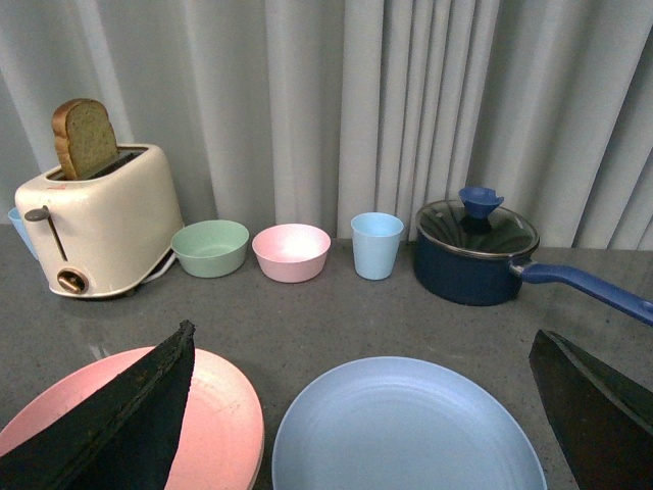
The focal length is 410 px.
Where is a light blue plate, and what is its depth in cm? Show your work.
Pixel: (408, 435)
Opposite edges: (281, 423), (516, 423)
Size in the image = 516 - 281 = 235 px
True size ≈ 21.3 cm
Distance = focal length * true size / size in the image = 410 * 21.3 / 235 = 37.2 cm
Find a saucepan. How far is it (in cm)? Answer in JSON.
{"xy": [474, 255], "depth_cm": 51.7}
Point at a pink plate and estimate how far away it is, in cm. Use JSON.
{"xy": [220, 407], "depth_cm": 39.9}
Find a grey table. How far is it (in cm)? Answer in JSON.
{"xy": [307, 316], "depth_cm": 54.2}
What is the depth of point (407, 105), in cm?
59.4
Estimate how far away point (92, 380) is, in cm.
40.3
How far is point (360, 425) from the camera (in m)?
0.391
